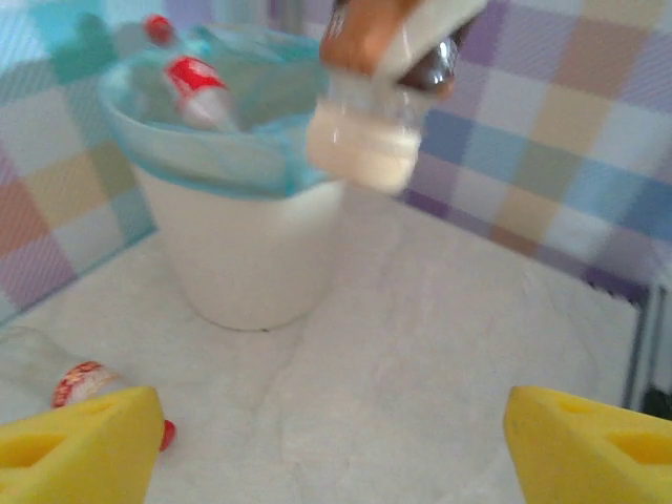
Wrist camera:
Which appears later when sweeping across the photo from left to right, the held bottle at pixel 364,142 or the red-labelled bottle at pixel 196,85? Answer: the held bottle
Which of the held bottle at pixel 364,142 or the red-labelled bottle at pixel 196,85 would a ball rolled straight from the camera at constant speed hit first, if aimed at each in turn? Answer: the held bottle
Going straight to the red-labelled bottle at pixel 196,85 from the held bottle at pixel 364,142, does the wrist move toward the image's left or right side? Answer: left
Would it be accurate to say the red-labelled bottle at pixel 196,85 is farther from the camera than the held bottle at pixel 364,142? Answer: yes
